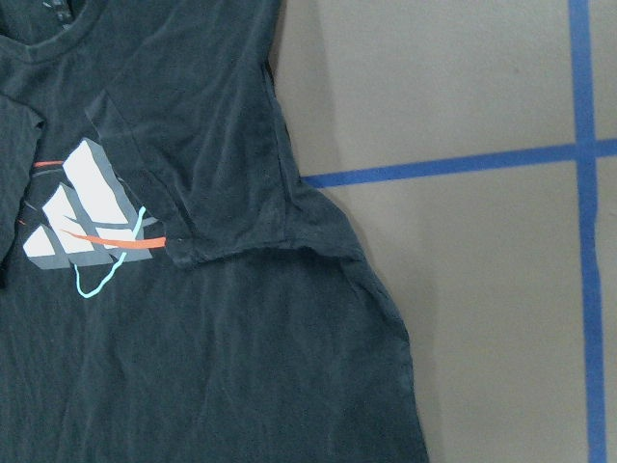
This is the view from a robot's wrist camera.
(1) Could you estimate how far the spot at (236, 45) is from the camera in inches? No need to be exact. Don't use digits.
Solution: Thirteen inches.
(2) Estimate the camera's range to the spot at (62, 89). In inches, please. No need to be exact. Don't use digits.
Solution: Sixteen inches.
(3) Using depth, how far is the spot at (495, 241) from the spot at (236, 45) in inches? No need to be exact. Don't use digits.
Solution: Nine inches.
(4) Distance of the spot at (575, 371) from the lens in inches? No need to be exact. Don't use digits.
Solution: Ten inches.
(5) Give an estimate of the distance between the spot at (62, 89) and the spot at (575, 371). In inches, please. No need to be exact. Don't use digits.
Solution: Eighteen inches.
